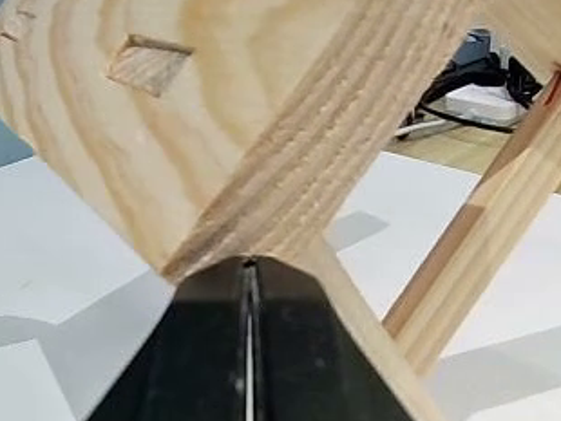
> If I drew a straight line from the surface at 98,299 to the surface at 431,132, how long would it be? Report lengths in centimeters. Reply in plain English.
Going straight from the surface at 98,299 to the surface at 431,132 covers 44.2 centimeters.
> Relative to the camera, is the board located at 270,44 farther off than the surface at 145,295?
no
> So how far away from us is the surface at 415,329 in this picture? Report lengths in centimeters. Reply in plain English.
Relative to the camera, the surface at 415,329 sits at a depth of 19.4 centimeters.
> Note to self: check how much farther the surface at 431,132 is from the camera than the surface at 98,299. Report lengths in centimeters. Reply in plain English.
Taking the surface at 98,299 as the reference, the surface at 431,132 is farther away by 25.5 centimeters.
> I'm wondering how far the surface at 402,416 is from the board located at 270,44. Report lengths in centimeters. Reply in plain English.
Going straight from the board located at 270,44 to the surface at 402,416 covers 7.8 centimeters.
> What's the distance from my viewpoint to the surface at 245,210? Report lengths in centimeters. Reply in plain English.
The distance from the camera to the surface at 245,210 is 10.7 centimeters.
